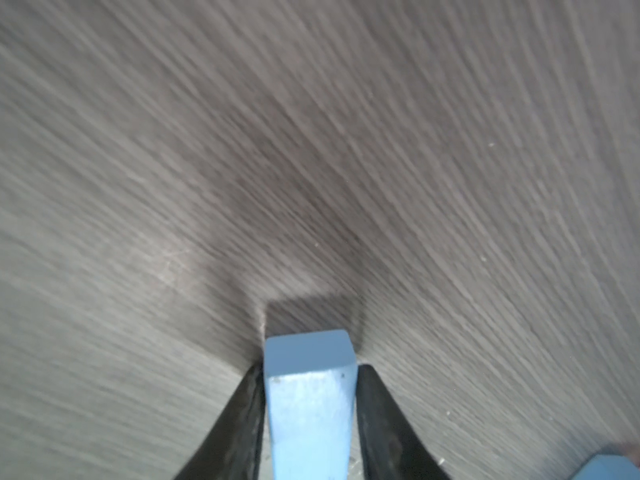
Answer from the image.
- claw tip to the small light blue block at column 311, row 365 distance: 0.8 inches
